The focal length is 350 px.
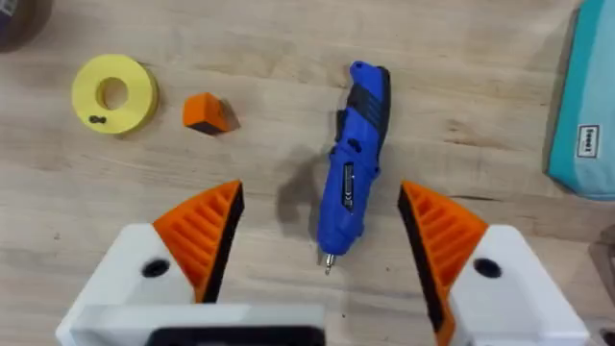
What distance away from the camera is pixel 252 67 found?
0.403 meters

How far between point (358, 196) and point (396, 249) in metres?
0.089

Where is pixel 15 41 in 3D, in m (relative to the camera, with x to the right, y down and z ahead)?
(-0.341, -0.145, 0.405)

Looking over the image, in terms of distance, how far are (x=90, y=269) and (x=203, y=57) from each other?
27.5 cm

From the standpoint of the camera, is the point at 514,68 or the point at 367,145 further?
the point at 514,68

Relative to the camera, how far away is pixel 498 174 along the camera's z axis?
400mm

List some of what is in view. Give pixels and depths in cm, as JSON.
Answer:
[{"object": "disc", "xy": [113, 91], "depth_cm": 40.2}, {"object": "dark screw", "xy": [96, 120], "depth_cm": 37.8}, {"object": "teal box", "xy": [586, 96], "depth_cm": 36.3}, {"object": "blue screwdriver", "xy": [357, 163], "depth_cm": 35.9}]

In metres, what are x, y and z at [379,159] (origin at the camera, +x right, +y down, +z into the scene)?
(0.072, -0.009, 0.374)

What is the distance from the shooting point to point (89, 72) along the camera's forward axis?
15.27 inches

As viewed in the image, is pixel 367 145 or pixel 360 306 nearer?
pixel 367 145

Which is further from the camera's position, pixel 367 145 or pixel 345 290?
pixel 345 290

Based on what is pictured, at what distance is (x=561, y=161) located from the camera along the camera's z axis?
1.240 ft

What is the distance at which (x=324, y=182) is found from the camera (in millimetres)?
400

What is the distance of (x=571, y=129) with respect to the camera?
1.225ft

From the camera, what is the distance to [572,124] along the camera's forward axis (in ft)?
1.223

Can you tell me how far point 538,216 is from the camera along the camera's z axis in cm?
39.9

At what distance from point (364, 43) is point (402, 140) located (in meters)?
0.119

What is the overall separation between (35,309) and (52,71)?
27.4 centimetres
